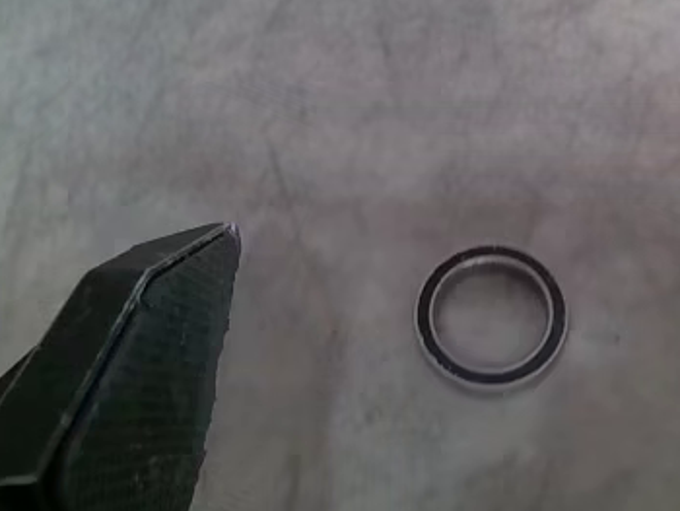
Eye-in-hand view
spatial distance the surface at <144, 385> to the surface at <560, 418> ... 51 millimetres
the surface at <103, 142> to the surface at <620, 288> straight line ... 83 millimetres
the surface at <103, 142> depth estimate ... 126 millimetres
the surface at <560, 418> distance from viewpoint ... 97 millimetres
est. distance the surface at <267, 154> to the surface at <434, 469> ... 53 millimetres
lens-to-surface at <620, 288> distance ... 102 millimetres
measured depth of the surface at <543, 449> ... 96 millimetres
